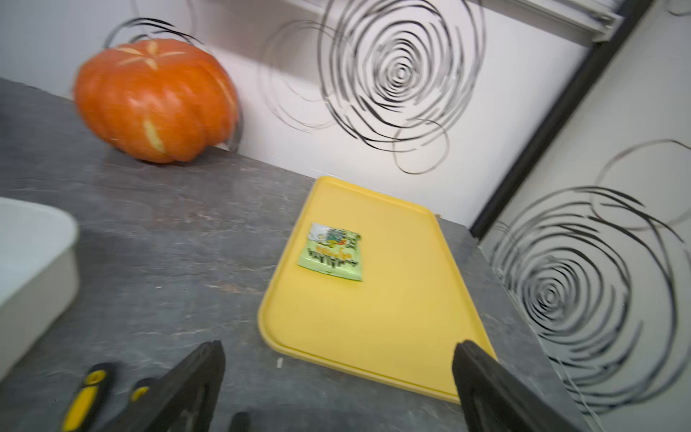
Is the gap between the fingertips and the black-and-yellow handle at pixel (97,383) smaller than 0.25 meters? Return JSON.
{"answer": true}

